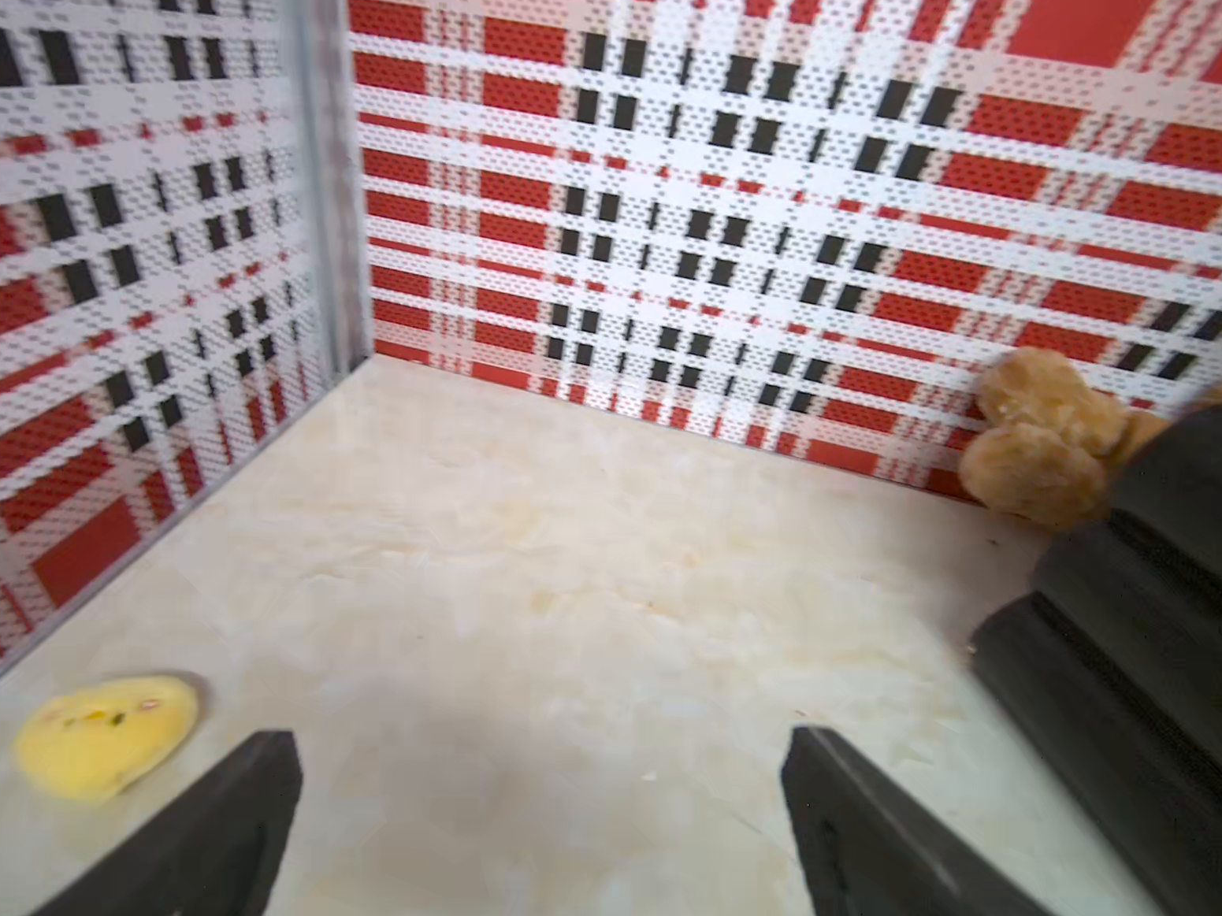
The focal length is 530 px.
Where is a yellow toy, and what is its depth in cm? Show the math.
Position in the image: (102, 732)
Edge pixels: (80, 690), (139, 776)
Size in the image = sqrt((139 - 80)^2 + (776 - 690)^2) = 104 px
Actual size: about 4.5 cm
Depth = focal length * actual size / size in the image = 530 * 4.5 / 104 = 22.9 cm
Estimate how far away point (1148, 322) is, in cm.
42.0
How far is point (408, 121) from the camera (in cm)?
46.9
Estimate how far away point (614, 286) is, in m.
0.506
